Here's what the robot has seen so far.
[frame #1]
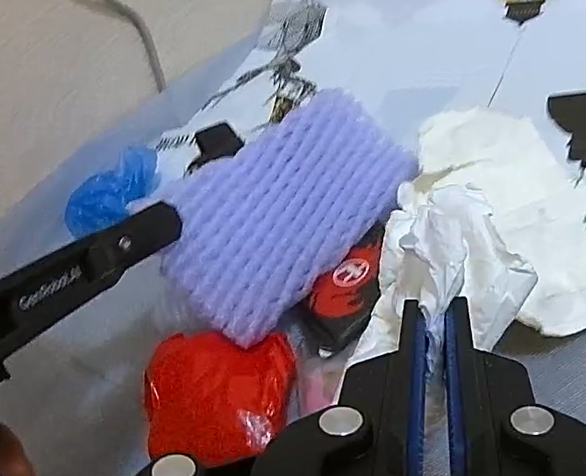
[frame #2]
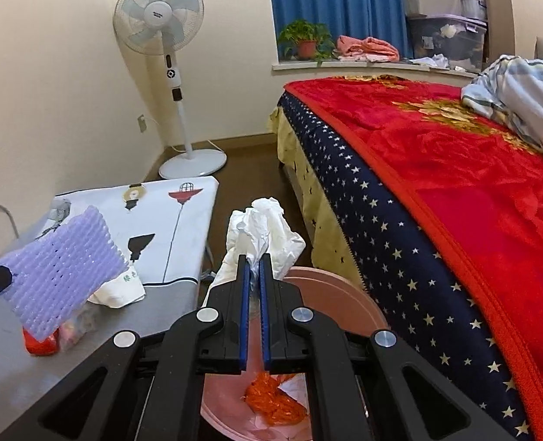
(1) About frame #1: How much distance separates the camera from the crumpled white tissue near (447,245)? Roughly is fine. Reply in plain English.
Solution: Somewhere near 0.13 metres.
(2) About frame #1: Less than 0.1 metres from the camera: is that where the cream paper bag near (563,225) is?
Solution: no
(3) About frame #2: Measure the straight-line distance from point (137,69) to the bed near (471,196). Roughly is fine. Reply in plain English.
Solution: About 1.54 metres apart.
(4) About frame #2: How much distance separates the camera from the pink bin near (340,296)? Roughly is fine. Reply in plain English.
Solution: Its depth is about 0.36 metres.
